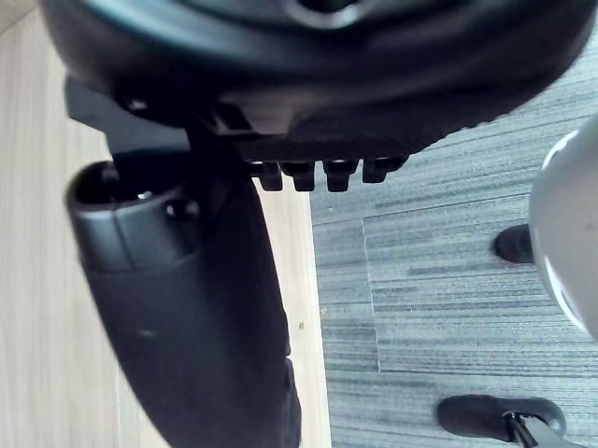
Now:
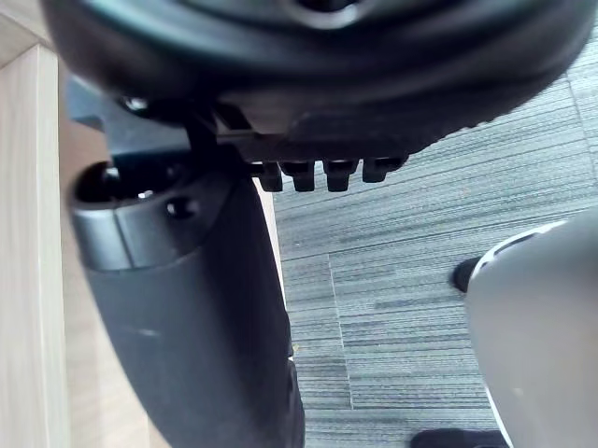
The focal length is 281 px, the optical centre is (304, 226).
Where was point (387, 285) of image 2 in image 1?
[423, 251]
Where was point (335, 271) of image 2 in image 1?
[369, 236]
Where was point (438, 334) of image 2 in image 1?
[475, 301]
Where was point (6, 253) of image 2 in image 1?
[76, 158]
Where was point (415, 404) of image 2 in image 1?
[445, 370]
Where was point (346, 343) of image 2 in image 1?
[376, 308]
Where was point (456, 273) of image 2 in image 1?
[498, 241]
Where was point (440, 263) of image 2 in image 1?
[482, 230]
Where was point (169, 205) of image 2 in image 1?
on the gripper
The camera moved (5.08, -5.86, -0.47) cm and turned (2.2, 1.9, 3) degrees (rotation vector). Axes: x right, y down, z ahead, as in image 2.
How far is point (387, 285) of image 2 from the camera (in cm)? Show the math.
Match in image 1: (423, 251)
Lens distortion: small
Corrected for the turn = (423, 251) rotated by (-2.2, -1.9, -3) degrees = (414, 256)
Parallax in y = 256 - 285 = -29 px
Pixels from centre = 256 - 226 = 30 px
Depth = (focal length * move down - pixels from centre * move ahead) / parallax = (281 * (-5.86) - 30 * (-0.47)) / (-29) = (-1646.66 - (-14.1)) / (-29) = -1632.56 / (-29) = 56.3 cm
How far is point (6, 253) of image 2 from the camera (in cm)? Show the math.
Match in image 1: (76, 158)
Lens distortion: small
Corrected for the turn = (76, 158) rotated by (-2.2, -1.9, -3) degrees = (59, 180)
Parallax in y = 180 - 253 = -73 px
Pixels from centre = 180 - 226 = -46 px
Depth = (focal length * move down - pixels from centre * move ahead) / parallax = (281 * (-5.86) - (-46) * (-0.47)) / (-73) = (-1646.66 - 21.62) / (-73) = -1668.28 / (-73) = 22.9 cm
